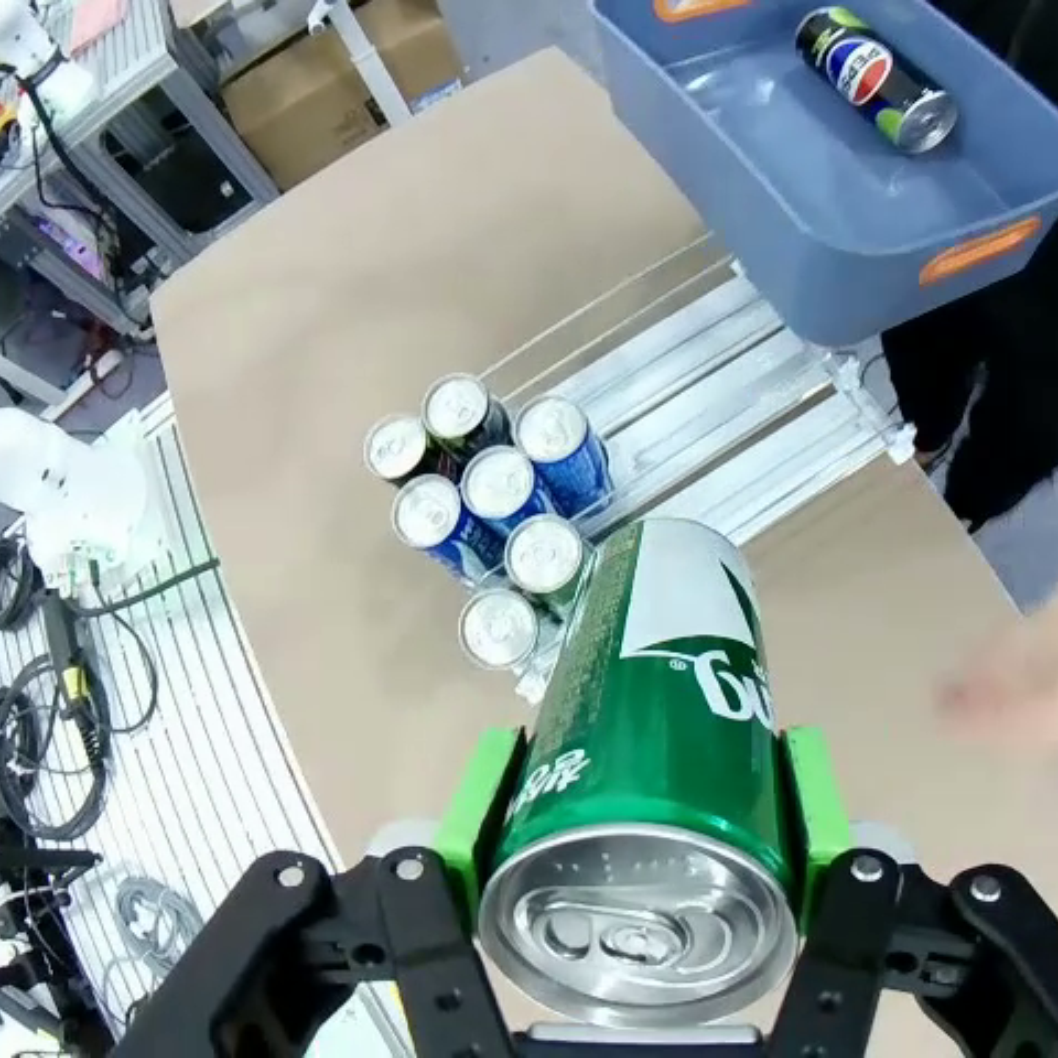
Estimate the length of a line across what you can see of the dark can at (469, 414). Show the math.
Real span ≈ 5.2 cm
Edge pixels: (438, 440), (493, 395)
Span in pixels = sqrt((493 - 438)^2 + (440 - 395)^2) = 71 px
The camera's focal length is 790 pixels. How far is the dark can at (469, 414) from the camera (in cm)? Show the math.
Depth = focal length * real span / span in pixels = 790 * 5.2 / 71 = 57.9 cm
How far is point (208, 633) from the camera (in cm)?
83.7
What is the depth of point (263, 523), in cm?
71.5
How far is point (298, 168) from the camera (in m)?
1.816
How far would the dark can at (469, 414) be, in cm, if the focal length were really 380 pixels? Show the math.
Depth = focal length * real span / span in pixels = 380 * 5.2 / 71 = 27.8 cm
